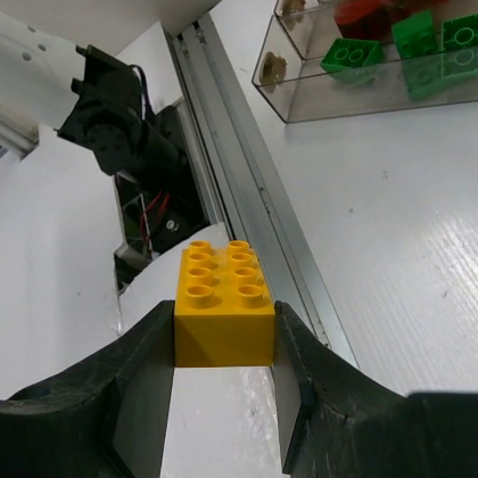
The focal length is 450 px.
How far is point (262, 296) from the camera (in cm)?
14.0
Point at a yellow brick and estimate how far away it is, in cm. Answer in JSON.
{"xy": [223, 310], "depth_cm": 13.6}
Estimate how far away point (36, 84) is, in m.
0.364
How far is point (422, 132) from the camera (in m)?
0.365
